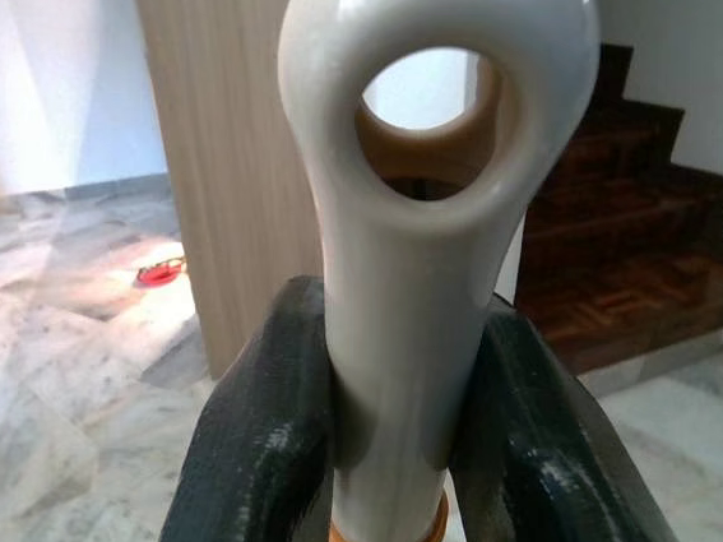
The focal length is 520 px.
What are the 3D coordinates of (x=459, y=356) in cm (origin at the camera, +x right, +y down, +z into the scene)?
(1.2, 1.1, 6.6)

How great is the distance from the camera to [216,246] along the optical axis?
1.171m

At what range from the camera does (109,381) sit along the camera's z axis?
52.36 inches

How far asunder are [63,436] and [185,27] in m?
0.926

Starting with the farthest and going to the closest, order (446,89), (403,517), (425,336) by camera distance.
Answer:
(446,89), (403,517), (425,336)

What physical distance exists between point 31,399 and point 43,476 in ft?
0.956

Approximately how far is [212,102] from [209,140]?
3.04 inches

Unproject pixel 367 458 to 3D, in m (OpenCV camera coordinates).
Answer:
(0.001, 0.028, 0.078)

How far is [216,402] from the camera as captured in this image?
70mm

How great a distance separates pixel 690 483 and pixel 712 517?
6.9 cm

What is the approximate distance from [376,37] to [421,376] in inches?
1.64

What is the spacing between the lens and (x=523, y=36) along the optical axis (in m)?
0.063

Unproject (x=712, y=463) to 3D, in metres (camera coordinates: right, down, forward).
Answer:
(0.684, 0.376, 1.037)

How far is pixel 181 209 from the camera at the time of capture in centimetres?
110.9

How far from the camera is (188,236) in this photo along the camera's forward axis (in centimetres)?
113.8

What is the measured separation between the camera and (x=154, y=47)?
3.201 feet

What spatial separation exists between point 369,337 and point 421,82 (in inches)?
35.49

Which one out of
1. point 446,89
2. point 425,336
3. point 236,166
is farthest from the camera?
point 236,166

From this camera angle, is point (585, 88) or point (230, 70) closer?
point (585, 88)

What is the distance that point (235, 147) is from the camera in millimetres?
1093

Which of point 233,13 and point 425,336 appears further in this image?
point 233,13

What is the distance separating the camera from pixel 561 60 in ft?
0.217

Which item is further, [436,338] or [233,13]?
[233,13]
